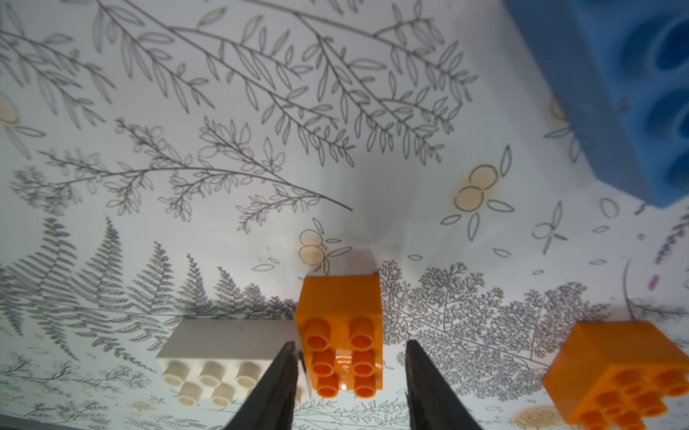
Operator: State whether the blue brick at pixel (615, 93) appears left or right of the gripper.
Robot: right
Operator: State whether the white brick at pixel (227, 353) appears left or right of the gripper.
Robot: left
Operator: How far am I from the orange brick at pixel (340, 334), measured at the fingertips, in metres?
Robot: approx. 0.012 m
